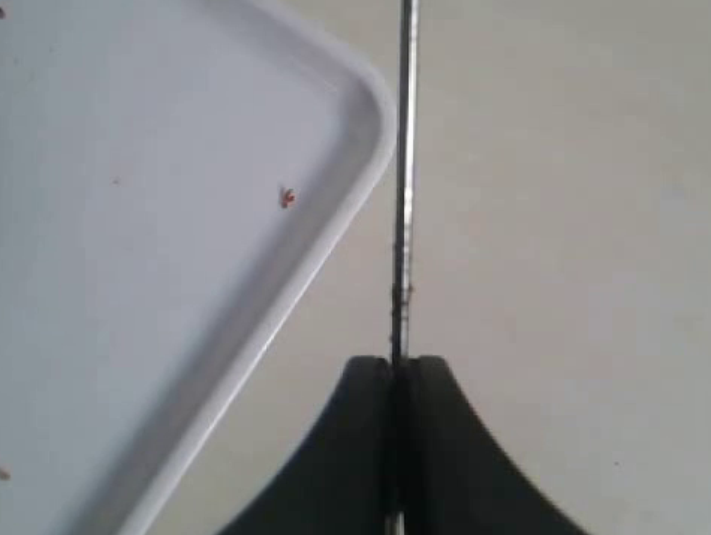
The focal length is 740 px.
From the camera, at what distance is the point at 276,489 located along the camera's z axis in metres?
0.081

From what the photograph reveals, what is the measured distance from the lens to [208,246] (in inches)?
9.64

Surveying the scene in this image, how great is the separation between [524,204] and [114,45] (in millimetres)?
152

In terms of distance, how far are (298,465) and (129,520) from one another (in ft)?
0.527

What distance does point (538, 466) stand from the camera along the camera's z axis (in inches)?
9.55

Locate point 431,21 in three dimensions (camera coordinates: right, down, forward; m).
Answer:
(0.028, -0.091, 0.267)

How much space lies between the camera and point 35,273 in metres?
0.239

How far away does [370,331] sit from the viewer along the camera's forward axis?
24.5 centimetres

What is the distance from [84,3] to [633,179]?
0.668 feet

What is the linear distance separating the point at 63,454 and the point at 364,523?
7.19 inches

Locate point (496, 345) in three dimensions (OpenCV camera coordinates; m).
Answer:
(0.047, 0.026, 0.248)

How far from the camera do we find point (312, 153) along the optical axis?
25.3 centimetres

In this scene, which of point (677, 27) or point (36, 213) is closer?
point (36, 213)

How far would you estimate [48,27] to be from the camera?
0.253m

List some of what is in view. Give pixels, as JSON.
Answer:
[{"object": "metal skewer", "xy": [407, 101]}]

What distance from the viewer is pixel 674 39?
274mm

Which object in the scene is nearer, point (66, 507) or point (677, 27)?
point (66, 507)

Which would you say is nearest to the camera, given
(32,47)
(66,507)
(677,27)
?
(66,507)
